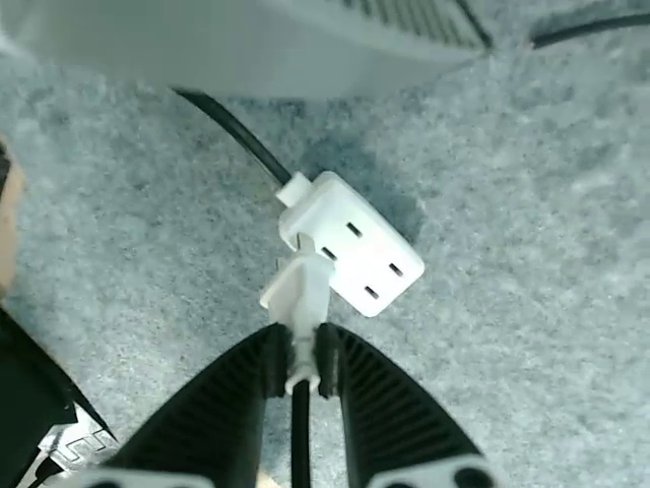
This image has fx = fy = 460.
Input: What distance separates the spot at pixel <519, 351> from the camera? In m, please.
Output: 0.198
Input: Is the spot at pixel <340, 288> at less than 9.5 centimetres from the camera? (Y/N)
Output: N
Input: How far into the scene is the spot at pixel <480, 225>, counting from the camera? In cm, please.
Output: 17.3
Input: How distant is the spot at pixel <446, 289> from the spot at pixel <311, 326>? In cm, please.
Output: 8.0
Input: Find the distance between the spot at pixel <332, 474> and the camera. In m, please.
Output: 0.233
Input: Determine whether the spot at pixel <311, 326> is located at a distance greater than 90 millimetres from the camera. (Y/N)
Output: Y
